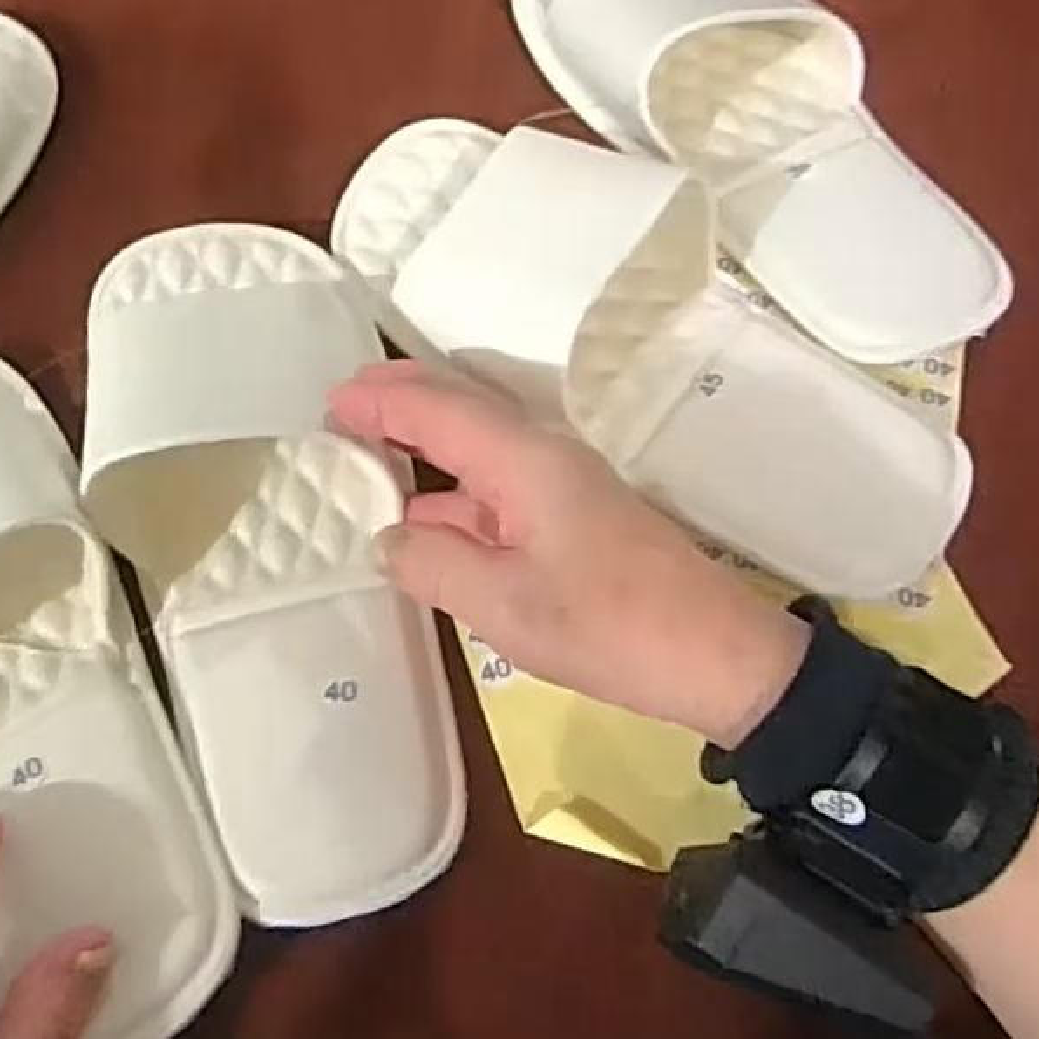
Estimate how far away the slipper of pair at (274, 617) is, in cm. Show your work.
Edge pixels: (194, 223), (332, 923)
Actual size ≈ 24.3 cm
Apparent size = √((332 - 194)² + (923 - 223)²) = 713 px
Focal length ≈ 1090 px
Distance from the camera = focal length · actual size / apparent size = 1090 · 24.3 / 713 = 37.1 cm
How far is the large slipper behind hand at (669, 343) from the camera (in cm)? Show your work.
Edge pixels: (459, 194), (955, 532)
Actual size ≈ 21.8 cm
Apparent size = √((955 - 459)² + (532 - 194)²) = 600 px
Distance from the camera = focal length · actual size / apparent size = 1090 · 21.8 / 600 = 39.6 cm
